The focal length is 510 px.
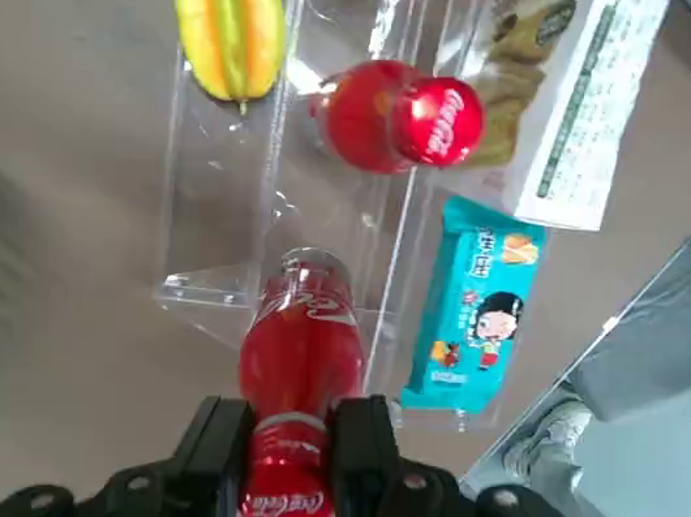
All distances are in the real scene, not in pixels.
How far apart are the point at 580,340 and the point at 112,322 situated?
1.467 ft

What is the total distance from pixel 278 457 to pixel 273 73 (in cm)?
29.4

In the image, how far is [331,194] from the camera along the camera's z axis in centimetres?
42.4

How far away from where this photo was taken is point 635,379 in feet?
3.600

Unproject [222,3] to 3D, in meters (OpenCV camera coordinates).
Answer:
(-0.077, -0.160, 0.313)

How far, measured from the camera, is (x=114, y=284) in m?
0.411

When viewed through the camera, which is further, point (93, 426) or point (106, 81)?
point (93, 426)

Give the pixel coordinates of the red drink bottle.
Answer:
[299,362]

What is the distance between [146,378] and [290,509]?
36.3 cm

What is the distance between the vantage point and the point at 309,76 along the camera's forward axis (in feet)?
1.297

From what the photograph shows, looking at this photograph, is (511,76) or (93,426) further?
(93,426)

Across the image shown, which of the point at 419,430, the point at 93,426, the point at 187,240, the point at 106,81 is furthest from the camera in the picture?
the point at 419,430

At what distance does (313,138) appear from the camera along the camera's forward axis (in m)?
0.408

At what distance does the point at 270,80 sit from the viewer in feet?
1.154

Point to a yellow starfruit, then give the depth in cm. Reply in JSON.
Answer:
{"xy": [228, 22], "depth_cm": 31.5}

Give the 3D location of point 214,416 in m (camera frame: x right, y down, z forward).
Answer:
(-0.033, 0.040, 0.126)

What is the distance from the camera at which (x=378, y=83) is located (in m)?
0.200

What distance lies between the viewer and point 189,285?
1.385ft

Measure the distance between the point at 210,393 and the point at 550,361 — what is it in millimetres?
338
